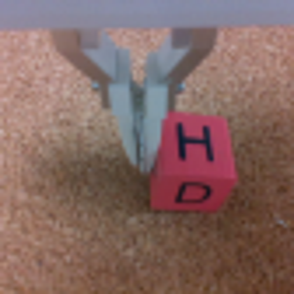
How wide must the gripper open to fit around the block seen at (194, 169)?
Approx. 3.4 centimeters.
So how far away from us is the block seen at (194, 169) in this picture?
Approx. 16.3 centimeters.
